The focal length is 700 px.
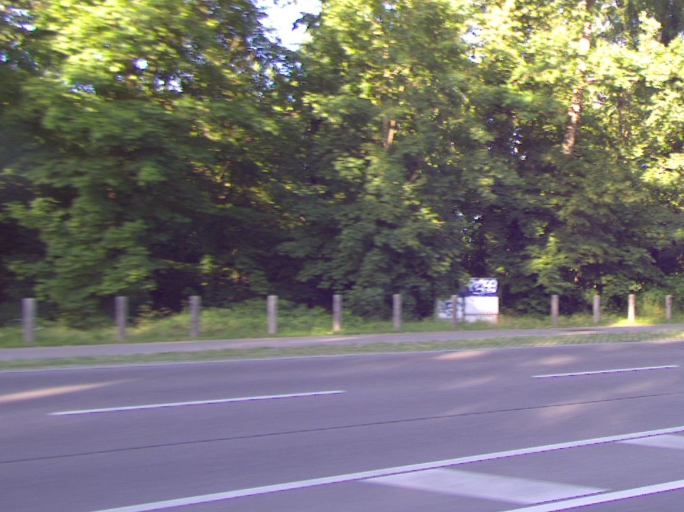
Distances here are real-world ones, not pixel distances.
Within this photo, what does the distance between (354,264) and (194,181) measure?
4809 millimetres

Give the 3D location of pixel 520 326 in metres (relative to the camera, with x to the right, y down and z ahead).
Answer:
(4.29, 1.64, 16.41)

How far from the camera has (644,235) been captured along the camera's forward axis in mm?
23088

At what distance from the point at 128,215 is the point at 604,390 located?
516 inches

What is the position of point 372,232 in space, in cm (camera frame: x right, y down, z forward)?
(83, -58, 1853)

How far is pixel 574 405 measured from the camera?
709 centimetres

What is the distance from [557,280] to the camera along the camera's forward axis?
71.5ft

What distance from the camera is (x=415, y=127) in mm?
22160

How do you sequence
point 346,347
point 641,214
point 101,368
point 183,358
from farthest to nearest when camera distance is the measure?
1. point 641,214
2. point 346,347
3. point 183,358
4. point 101,368

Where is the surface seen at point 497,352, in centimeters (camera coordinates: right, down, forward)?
(261, 156, 1151)

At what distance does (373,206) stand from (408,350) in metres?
7.87

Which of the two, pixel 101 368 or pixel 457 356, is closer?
pixel 101 368

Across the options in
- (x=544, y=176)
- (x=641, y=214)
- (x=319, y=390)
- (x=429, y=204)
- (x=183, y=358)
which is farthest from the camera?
(x=641, y=214)

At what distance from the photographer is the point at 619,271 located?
74.6 feet

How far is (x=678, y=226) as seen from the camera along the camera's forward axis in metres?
22.5

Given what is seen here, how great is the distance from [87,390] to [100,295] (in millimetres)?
11086

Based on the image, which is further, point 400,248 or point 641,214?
point 641,214

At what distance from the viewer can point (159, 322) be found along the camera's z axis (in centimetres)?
1692

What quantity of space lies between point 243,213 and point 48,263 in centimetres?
478

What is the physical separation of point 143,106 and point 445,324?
8.56m

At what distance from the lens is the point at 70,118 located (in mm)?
16008

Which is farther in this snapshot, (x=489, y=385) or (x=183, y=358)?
(x=183, y=358)

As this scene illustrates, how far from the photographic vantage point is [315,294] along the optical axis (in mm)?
22573
